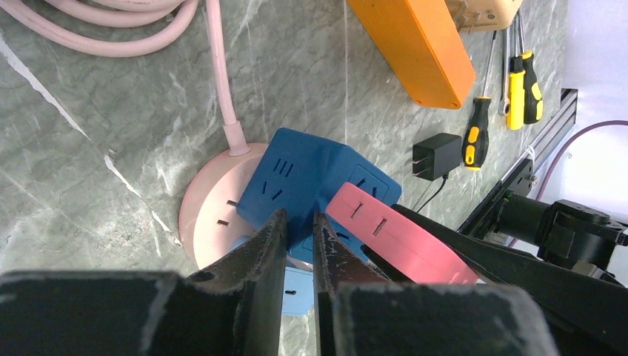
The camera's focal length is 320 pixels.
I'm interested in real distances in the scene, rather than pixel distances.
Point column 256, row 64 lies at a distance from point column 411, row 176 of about 20.6 centimeters.
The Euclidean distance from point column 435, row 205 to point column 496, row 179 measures 15.6 centimeters.
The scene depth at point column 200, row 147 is 19.6 centimeters.
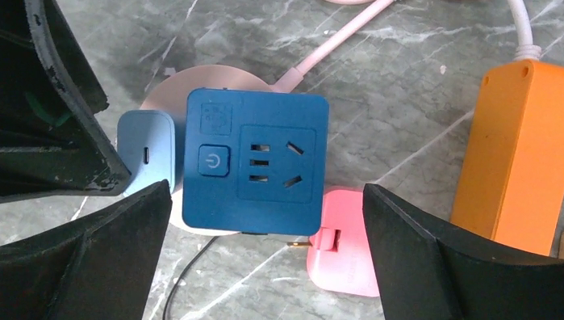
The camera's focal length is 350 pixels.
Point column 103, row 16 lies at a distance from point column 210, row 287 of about 19.6 centimeters.
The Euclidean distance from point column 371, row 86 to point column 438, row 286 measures 16.8 centimeters.
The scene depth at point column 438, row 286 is 7.9 centimeters.
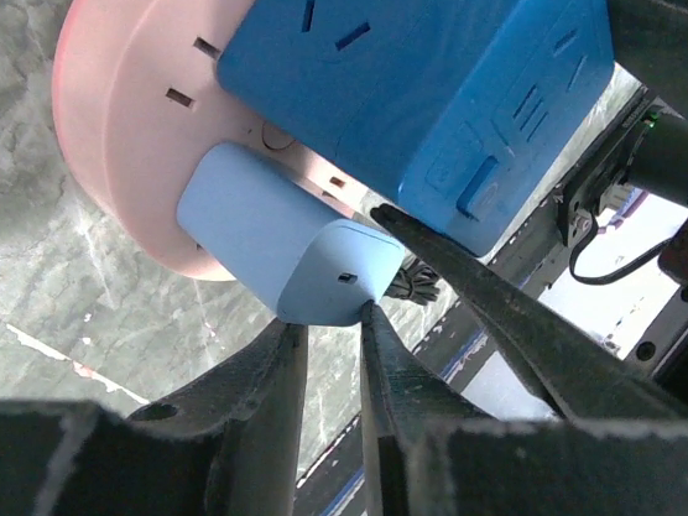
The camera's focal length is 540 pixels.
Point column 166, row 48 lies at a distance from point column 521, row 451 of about 10.9 centimeters.
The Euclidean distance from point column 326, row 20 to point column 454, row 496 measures 9.5 centimeters.
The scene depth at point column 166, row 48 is 11.2 centimeters.
